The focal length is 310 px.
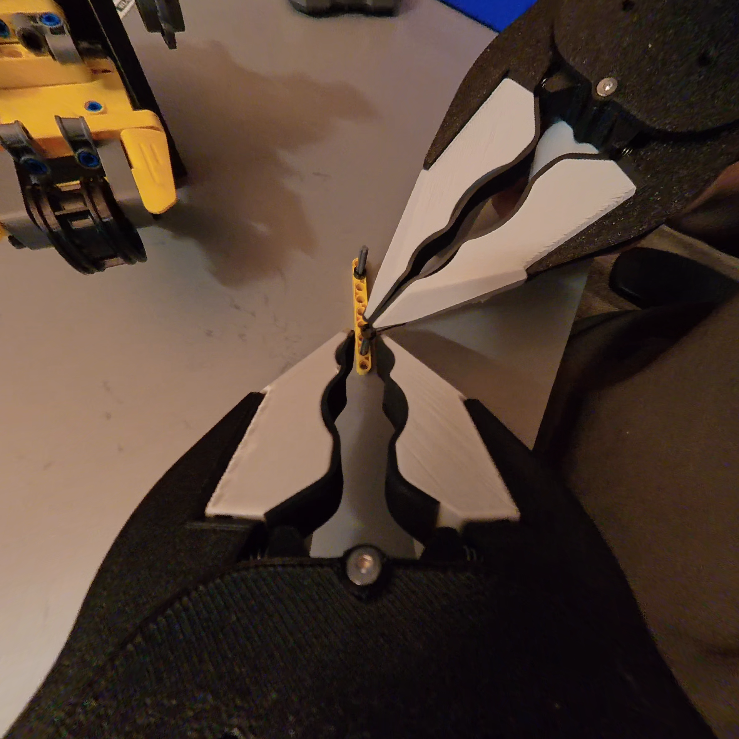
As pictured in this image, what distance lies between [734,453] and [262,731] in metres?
0.183

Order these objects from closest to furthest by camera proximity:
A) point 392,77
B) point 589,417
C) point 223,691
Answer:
1. point 223,691
2. point 589,417
3. point 392,77

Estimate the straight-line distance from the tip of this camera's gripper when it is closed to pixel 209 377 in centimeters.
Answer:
8.6

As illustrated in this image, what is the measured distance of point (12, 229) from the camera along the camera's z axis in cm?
10.1

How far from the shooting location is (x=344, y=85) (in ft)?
0.793

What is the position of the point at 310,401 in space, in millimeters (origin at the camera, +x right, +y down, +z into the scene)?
(-18, 10, 94)

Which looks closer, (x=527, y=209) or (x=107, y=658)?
(x=107, y=658)

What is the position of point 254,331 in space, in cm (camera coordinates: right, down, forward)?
(-6.4, -2.1, 17.3)

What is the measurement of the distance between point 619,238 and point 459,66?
0.895 ft

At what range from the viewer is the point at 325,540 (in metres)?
0.147

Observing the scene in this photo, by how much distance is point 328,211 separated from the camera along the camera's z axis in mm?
204

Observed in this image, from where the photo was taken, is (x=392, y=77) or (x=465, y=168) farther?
(x=392, y=77)

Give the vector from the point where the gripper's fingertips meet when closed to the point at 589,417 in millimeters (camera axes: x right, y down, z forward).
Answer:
(121, 41, 19)

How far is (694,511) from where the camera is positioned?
0.407 ft

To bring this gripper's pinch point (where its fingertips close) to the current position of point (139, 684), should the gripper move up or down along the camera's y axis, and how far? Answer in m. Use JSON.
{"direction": "down", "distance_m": 0.055}

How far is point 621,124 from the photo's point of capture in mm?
103

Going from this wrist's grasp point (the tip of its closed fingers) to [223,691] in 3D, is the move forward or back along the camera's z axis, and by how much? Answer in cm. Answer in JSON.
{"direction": "back", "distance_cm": 11.3}

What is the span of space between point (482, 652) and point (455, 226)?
129 mm

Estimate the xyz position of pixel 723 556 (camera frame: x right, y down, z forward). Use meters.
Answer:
(0.129, 0.069, 0.113)

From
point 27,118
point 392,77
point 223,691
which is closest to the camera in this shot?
point 223,691

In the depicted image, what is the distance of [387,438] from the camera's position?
16.6 cm

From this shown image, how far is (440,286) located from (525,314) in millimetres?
107

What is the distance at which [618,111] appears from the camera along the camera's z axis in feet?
0.333

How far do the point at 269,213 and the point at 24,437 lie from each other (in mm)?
171

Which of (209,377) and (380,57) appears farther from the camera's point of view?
(380,57)

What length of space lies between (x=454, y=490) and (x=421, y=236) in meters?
0.099

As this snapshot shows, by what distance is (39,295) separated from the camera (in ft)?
0.533
